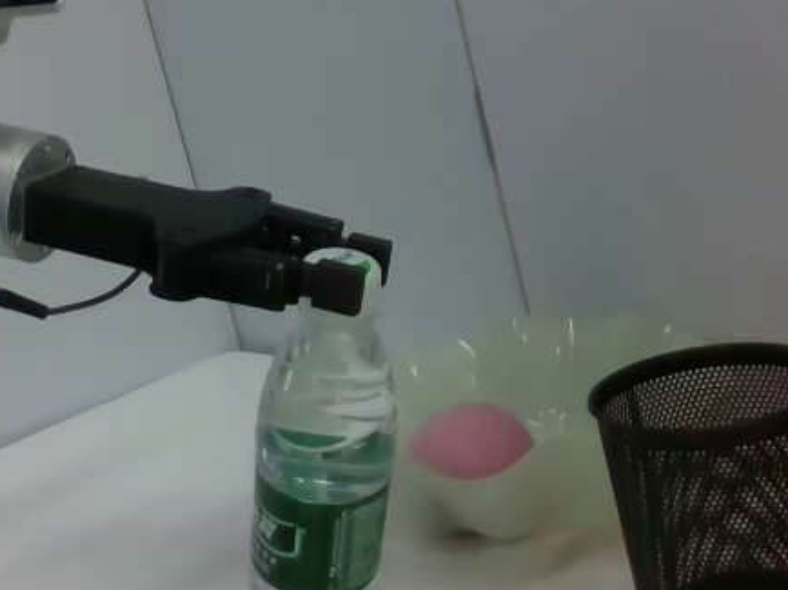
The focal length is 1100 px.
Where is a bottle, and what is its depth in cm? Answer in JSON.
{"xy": [322, 498], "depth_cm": 45.9}
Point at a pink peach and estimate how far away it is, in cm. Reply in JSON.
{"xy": [474, 443], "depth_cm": 53.2}
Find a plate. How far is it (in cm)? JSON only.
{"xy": [585, 358], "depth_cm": 65.0}
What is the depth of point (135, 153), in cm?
99.9
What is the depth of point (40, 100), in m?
0.948
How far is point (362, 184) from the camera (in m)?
0.813
